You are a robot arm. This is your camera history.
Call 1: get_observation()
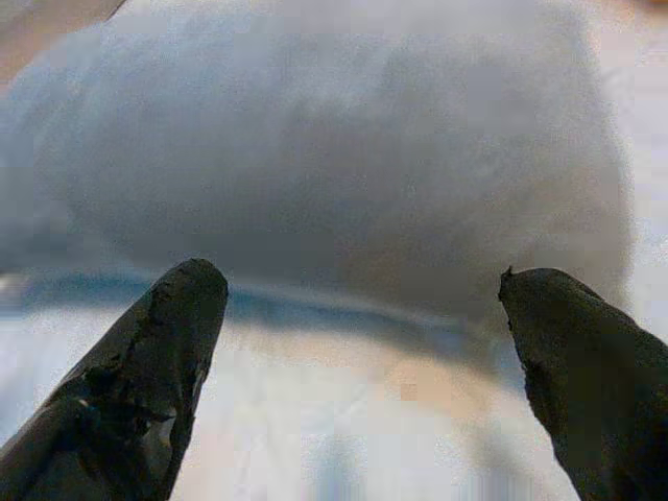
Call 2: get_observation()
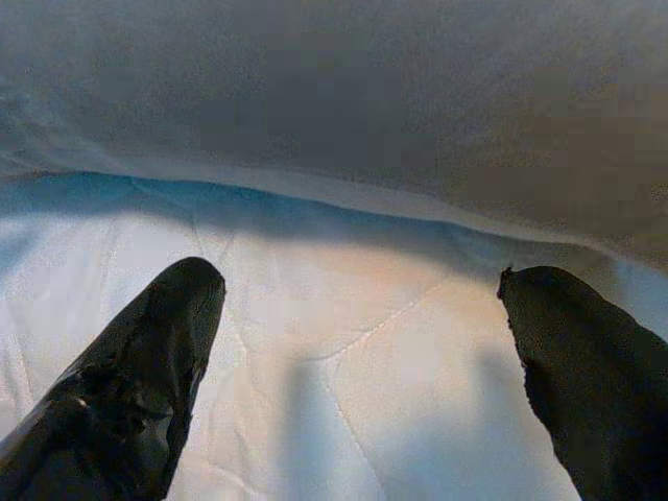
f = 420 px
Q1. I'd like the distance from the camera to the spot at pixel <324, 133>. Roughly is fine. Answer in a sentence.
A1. The range from the camera to the spot at pixel <324, 133> is 0.12 meters.

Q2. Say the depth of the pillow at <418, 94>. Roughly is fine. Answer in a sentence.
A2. The picture puts the pillow at <418, 94> at a depth of 0.10 meters.

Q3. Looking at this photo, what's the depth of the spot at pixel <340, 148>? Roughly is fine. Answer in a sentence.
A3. The spot at pixel <340, 148> lies at roughly 0.12 meters from the camera.

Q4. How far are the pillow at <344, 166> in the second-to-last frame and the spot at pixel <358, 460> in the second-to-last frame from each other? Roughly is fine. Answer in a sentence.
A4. The estimated distance from the spot at pixel <358, 460> in the second-to-last frame to the pillow at <344, 166> in the second-to-last frame is 0.15 meters.

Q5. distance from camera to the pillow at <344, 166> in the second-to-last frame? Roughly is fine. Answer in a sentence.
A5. From where the picture was taken, the pillow at <344, 166> in the second-to-last frame is about 0.17 meters away.

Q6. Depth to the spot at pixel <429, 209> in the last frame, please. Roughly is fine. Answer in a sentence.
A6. The spot at pixel <429, 209> in the last frame appears at a camera distance of 0.13 meters.

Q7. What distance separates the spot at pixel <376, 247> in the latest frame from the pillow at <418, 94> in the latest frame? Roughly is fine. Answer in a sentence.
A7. The segment joining the spot at pixel <376, 247> in the latest frame and the pillow at <418, 94> in the latest frame has a length of 0.10 meters.

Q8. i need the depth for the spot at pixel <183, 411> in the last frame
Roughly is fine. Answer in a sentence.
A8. The scene depth at the spot at pixel <183, 411> in the last frame is 0.07 meters.

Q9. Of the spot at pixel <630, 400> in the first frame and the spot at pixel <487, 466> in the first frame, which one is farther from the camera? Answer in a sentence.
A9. Comparing the spot at pixel <487, 466> in the first frame with the spot at pixel <630, 400> in the first frame, the object at greater depth is the spot at pixel <487, 466> in the first frame.

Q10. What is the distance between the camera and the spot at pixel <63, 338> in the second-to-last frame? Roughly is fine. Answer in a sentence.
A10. The spot at pixel <63, 338> in the second-to-last frame is at a depth of 0.29 meters.

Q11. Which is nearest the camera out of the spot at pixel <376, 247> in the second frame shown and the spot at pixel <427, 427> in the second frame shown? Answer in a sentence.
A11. Of the spot at pixel <376, 247> in the second frame shown and the spot at pixel <427, 427> in the second frame shown, the camera is closer to the spot at pixel <427, 427> in the second frame shown.

